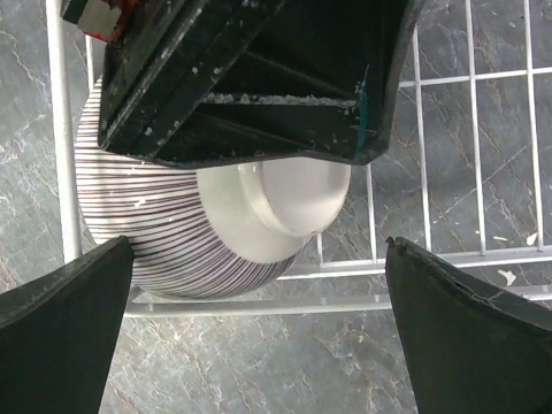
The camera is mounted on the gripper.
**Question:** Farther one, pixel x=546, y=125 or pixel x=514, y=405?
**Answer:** pixel x=546, y=125

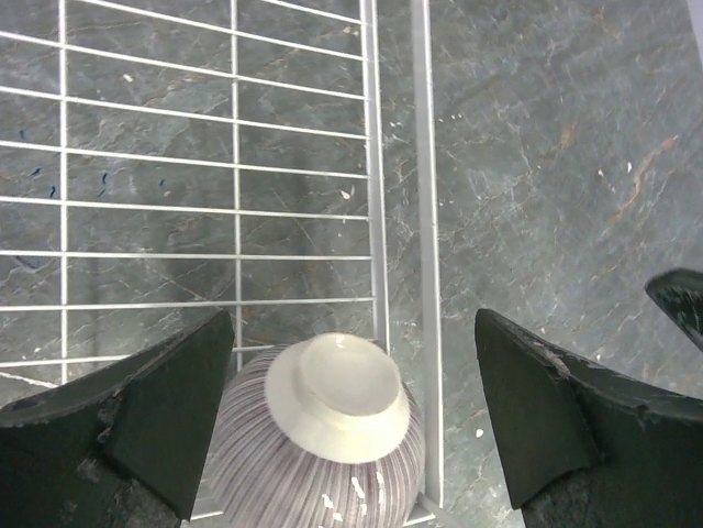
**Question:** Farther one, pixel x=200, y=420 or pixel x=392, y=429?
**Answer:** pixel x=392, y=429

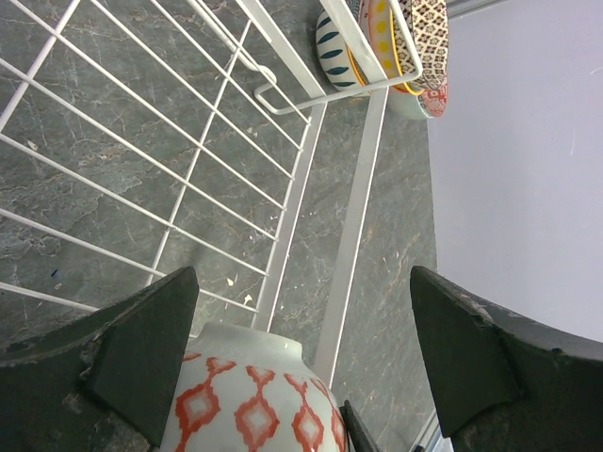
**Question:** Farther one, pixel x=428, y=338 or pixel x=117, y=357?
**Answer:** pixel x=428, y=338

